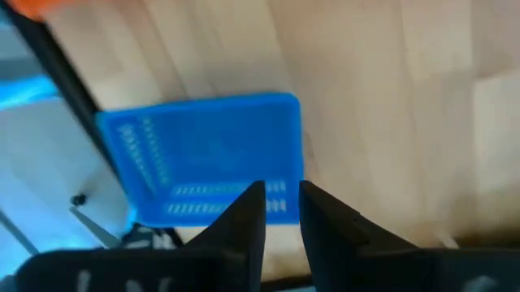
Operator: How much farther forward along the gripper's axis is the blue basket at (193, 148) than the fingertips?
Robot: Still 15.0 centimeters.
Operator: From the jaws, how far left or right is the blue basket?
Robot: Estimate: 7.7 centimeters left.
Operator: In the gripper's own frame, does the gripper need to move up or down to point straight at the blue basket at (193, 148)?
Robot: The gripper should go down.
